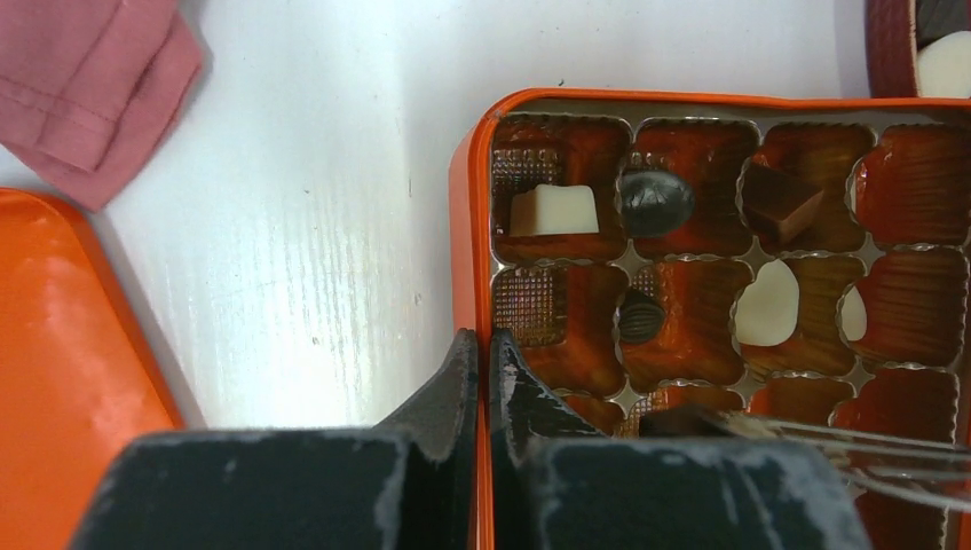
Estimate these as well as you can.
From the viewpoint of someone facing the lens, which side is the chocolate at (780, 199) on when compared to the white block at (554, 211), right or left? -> left
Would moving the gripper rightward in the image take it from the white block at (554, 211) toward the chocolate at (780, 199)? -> yes
